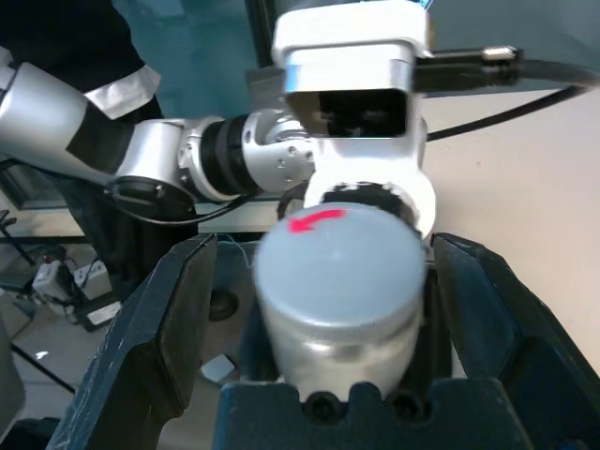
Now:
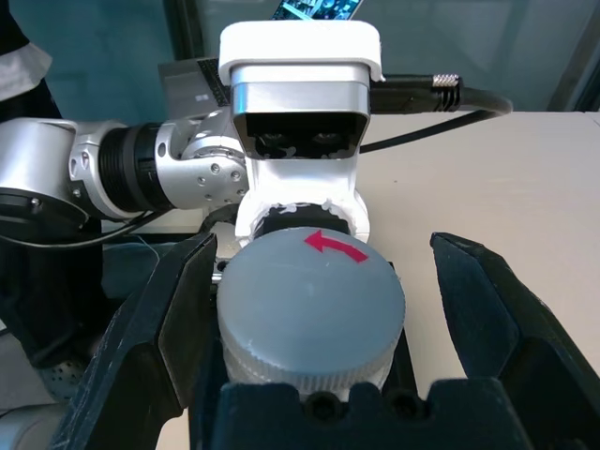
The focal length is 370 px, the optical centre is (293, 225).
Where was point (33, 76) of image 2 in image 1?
[148, 92]
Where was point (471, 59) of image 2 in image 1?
[576, 35]
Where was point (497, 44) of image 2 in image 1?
out of view
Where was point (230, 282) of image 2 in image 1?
moved
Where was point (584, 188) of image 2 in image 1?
out of view
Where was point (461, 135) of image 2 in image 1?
[560, 117]
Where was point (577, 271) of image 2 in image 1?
out of view
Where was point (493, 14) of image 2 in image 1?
out of view
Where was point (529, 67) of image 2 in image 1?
out of view
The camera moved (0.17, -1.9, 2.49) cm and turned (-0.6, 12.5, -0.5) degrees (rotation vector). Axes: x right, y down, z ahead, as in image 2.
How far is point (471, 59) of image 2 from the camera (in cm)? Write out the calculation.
Same point in image 1: (576, 35)
Lens distortion: small
With the camera's turn undone = (576, 35) rotated by (0.6, -12.5, 0.5) degrees = (467, 56)
Shift in x = 467 - 471 = -4 px, too small to triangulate
Estimated depth ≈ 117.6 cm
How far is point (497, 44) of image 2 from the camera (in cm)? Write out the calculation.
Same point in image 1: out of view, so can't triangulate
Estimated depth ≈ 114.7 cm
